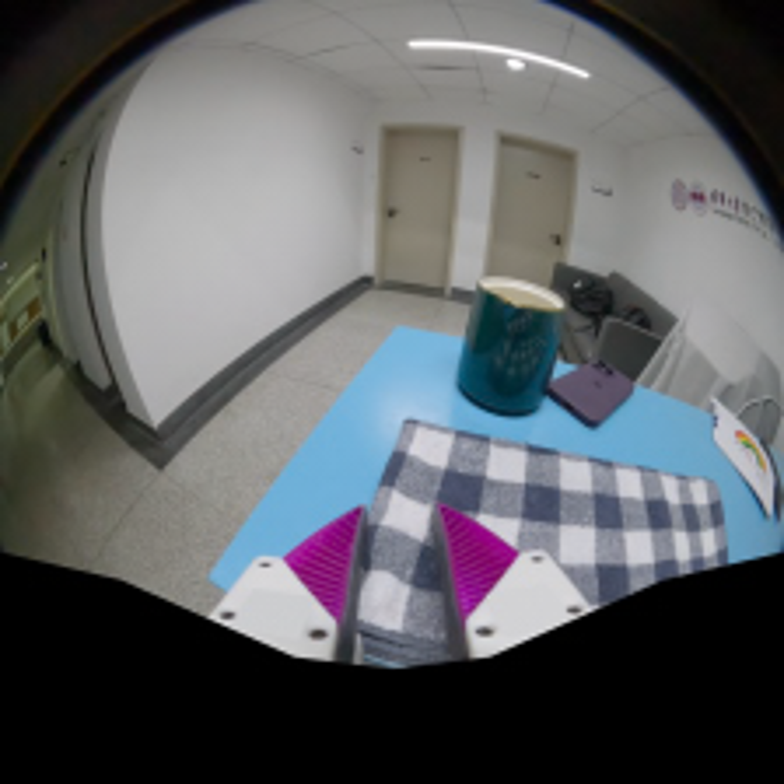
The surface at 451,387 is 0 millimeters above the work surface.
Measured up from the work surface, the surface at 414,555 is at 19 millimeters.
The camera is 196 millimeters above the work surface.
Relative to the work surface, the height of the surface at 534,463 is 17 millimeters.
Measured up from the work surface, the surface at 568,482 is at 18 millimeters.
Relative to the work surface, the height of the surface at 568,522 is 18 millimeters.
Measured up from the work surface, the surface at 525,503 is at 18 millimeters.
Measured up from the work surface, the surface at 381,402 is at 0 millimeters.
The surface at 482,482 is 18 millimeters above the work surface.
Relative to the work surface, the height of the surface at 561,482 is 18 millimeters.
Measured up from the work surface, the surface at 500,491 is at 18 millimeters.
